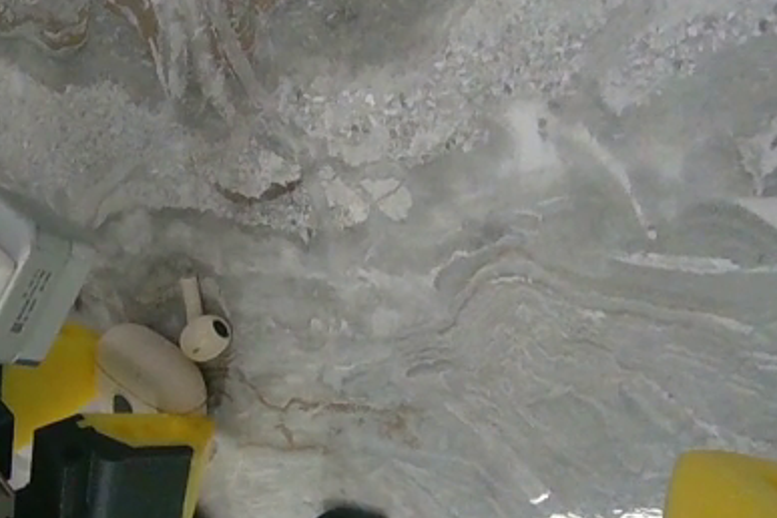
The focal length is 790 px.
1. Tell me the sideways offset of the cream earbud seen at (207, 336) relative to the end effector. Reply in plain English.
I need to move sideways to line up with the cream earbud seen at (207, 336), and the move is 35 millimeters left.
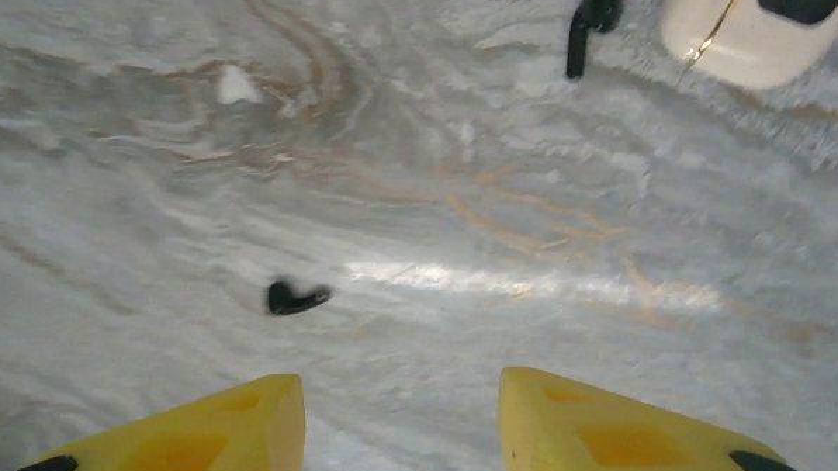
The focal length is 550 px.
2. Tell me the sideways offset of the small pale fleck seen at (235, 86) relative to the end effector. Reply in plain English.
I need to move sideways to line up with the small pale fleck seen at (235, 86), and the move is 71 millimeters left.
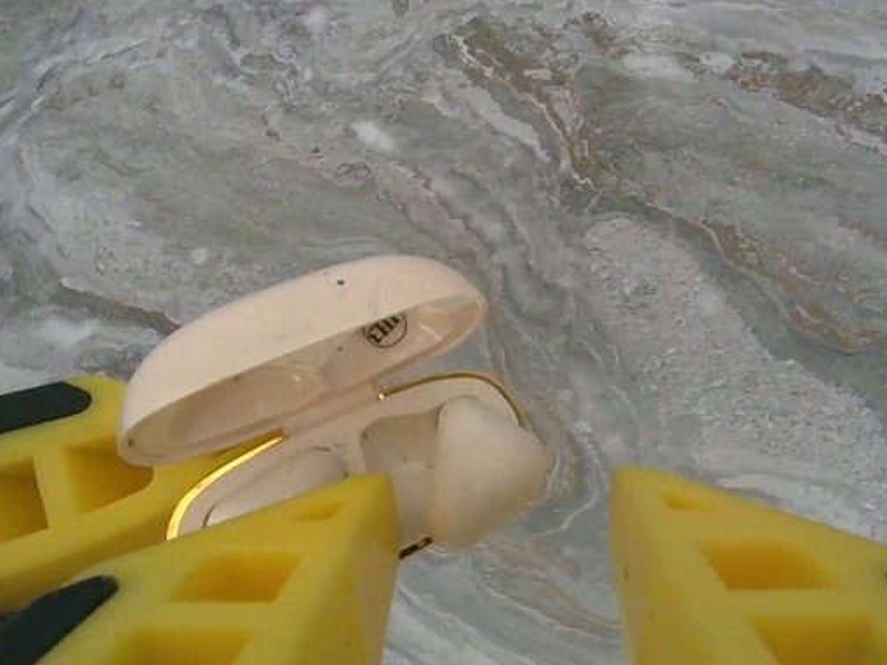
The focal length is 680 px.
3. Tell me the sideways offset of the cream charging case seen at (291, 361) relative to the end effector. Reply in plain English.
I need to move sideways to line up with the cream charging case seen at (291, 361), and the move is 28 millimeters left.
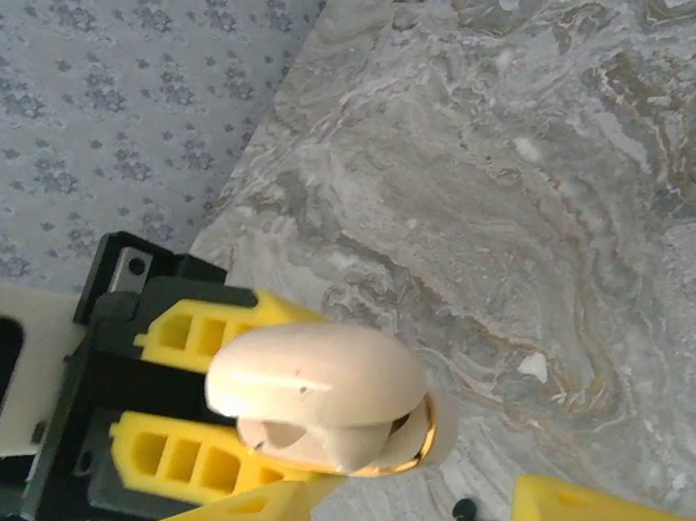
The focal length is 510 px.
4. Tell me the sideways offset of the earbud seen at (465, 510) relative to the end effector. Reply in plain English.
I need to move sideways to line up with the earbud seen at (465, 510), and the move is 38 millimeters right.
